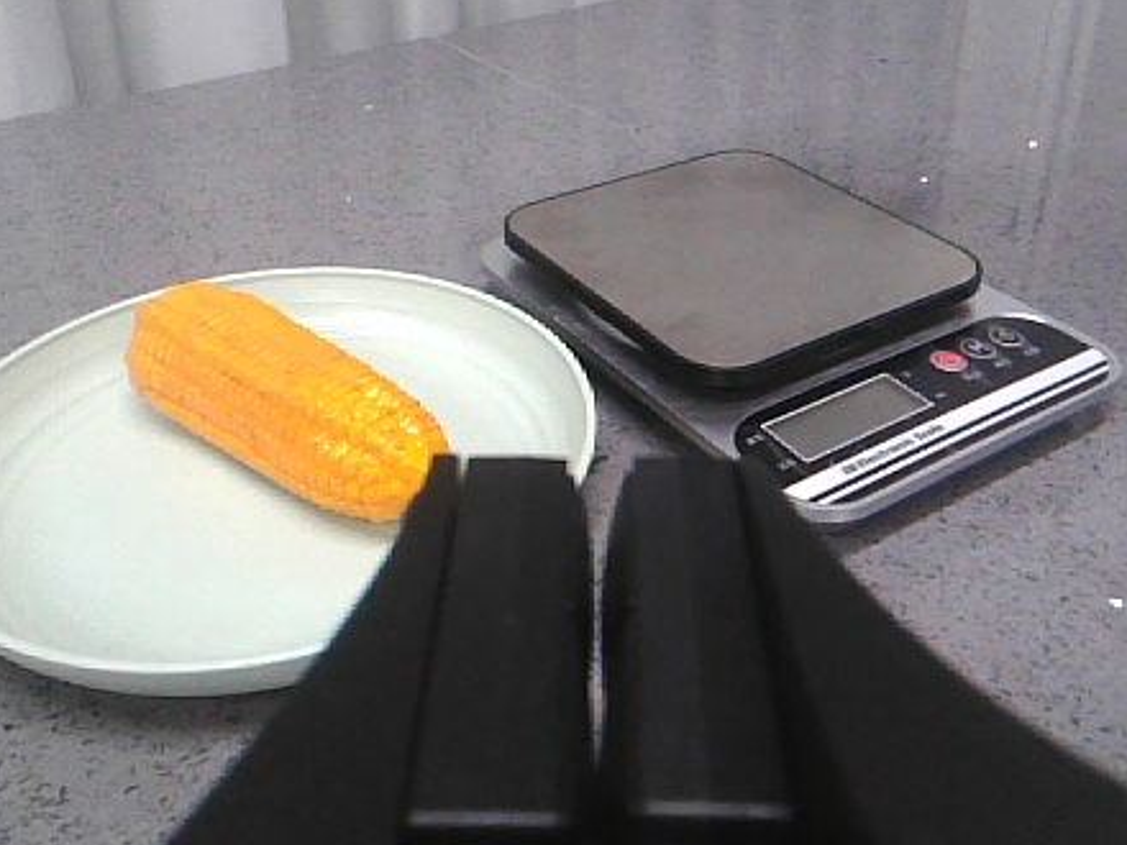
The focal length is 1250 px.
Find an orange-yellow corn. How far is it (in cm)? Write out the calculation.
Location: (224, 362)
Edge pixels: (242, 460), (319, 336)
Apparent size = sqrt((319 - 242)^2 + (460 - 336)^2) = 146 px
Real size: about 4.3 cm
Distance from the camera = focal length * real size / apparent size = 1250 * 4.3 / 146 = 36.8 cm
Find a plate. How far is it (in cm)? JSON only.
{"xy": [98, 544], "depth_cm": 36.5}
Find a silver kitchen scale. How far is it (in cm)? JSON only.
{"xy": [826, 344], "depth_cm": 42.2}
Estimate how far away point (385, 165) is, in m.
0.628
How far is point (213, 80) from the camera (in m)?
0.734
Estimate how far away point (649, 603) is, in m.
0.094
